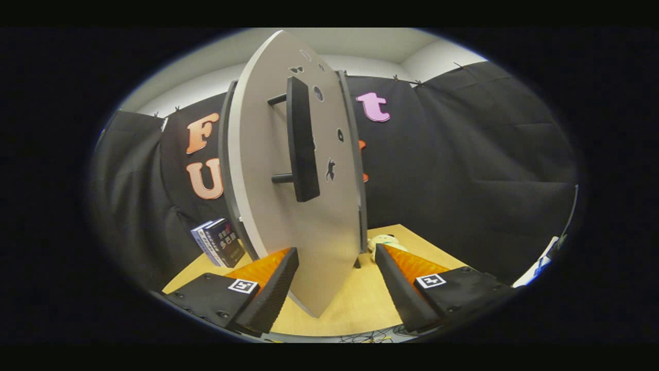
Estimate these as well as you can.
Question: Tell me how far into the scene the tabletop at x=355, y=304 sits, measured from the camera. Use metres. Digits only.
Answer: 0.377

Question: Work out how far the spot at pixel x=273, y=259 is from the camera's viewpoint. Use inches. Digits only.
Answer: 4.9

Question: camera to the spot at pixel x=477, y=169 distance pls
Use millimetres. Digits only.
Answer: 696

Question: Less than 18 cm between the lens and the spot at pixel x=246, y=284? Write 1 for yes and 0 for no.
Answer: 1

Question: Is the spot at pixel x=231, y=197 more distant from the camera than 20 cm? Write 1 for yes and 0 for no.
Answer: 1

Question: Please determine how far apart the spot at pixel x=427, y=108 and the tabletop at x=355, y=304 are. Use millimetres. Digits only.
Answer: 1304

